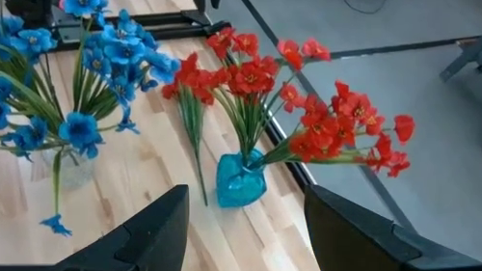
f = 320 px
If you cropped inward from the left edge of this photo, which would be cut off first, the single blue flower at pixel <55, 225> or the teal vase?
the single blue flower

A list sorted from nearest to farthest from the camera puts the single blue flower at pixel <55, 225> before the teal vase. Is that order wrong or correct?
correct

Drawing a vertical line through the teal vase, how many of the single blue flower at pixel <55, 225> and the teal vase lie strictly to its right in the picture: one or none?
none

If the two objects were actually the same size, which would look smaller in the image, the teal vase or the single blue flower at pixel <55, 225>?
the teal vase

